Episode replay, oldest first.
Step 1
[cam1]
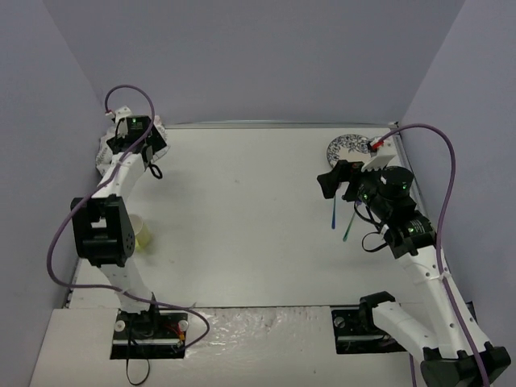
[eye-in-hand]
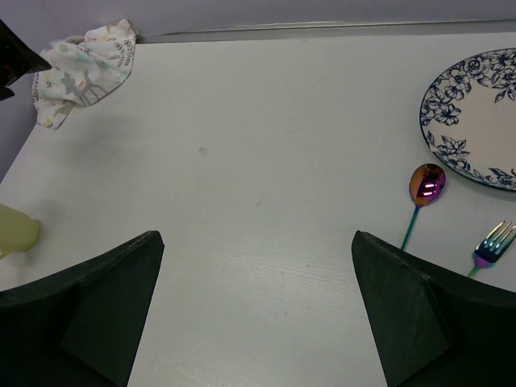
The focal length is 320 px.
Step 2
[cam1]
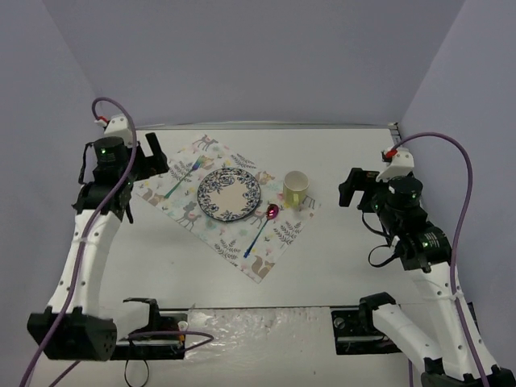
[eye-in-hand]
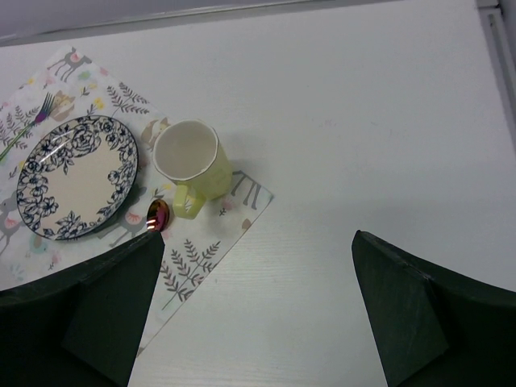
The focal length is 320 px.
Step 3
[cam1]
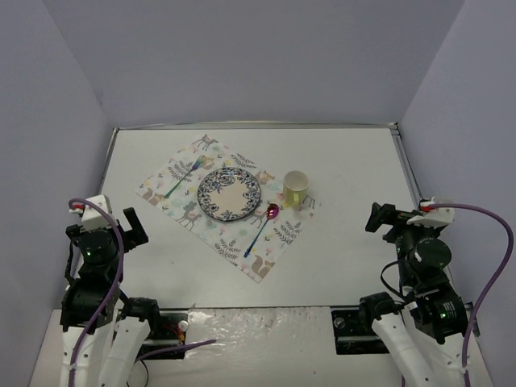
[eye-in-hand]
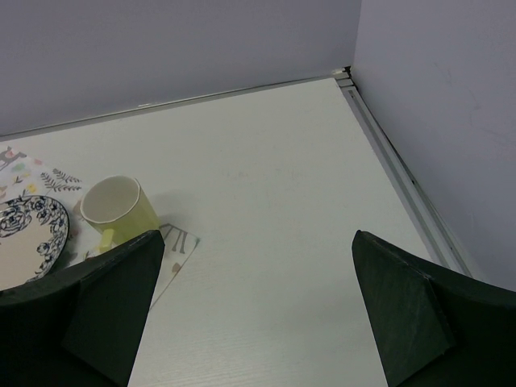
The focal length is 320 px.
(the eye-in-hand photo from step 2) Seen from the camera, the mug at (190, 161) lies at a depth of forty-two centimetres.
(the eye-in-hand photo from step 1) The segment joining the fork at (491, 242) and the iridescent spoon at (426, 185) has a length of nine centimetres.
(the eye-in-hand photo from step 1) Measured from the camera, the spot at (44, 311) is seven centimetres away.
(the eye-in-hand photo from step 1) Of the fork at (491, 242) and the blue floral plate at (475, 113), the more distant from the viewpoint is the blue floral plate.
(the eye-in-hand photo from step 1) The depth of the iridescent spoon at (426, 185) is thirty-nine centimetres.
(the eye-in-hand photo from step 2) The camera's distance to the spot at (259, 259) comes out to forty-three centimetres.
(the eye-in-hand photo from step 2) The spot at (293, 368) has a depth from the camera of thirty-eight centimetres.
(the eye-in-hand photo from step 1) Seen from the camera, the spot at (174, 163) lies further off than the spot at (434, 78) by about eight centimetres.
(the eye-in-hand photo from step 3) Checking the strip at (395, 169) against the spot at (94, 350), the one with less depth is the spot at (94, 350).
